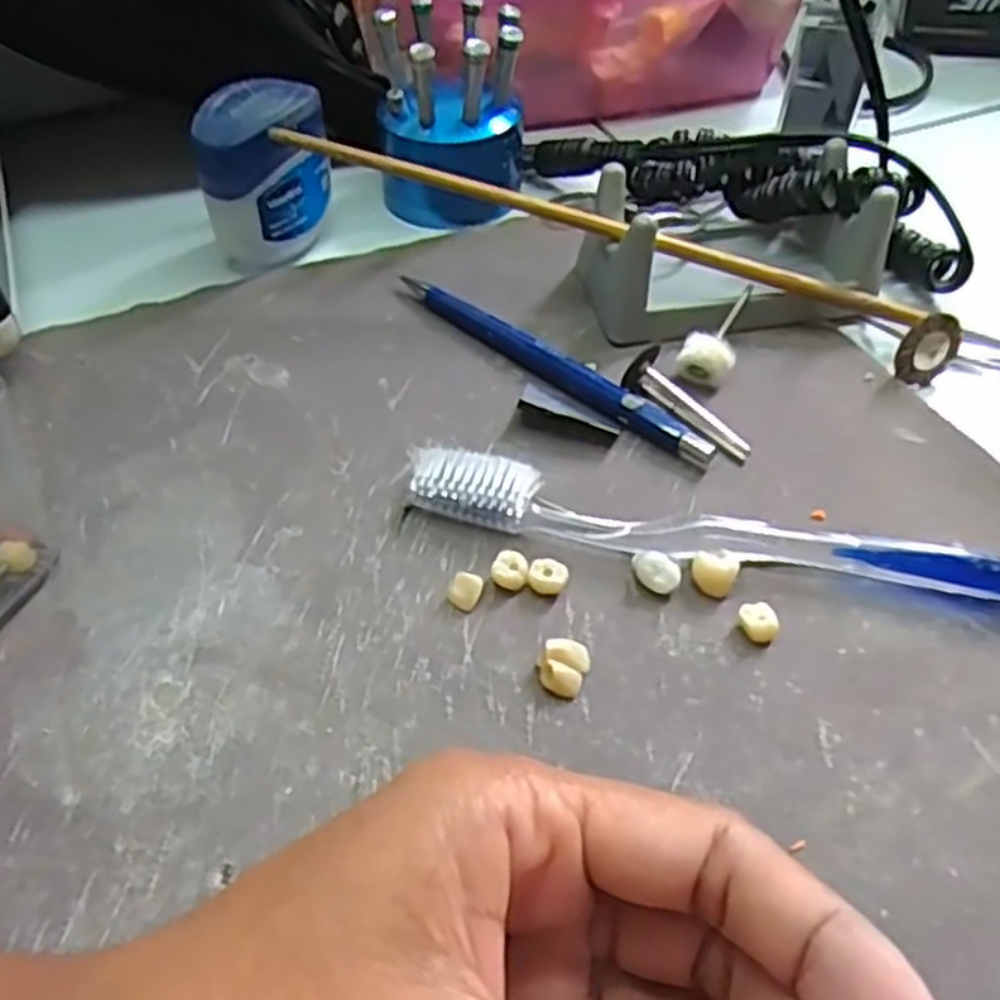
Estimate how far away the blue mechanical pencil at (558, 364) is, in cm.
29.8
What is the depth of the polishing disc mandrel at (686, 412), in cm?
27.9
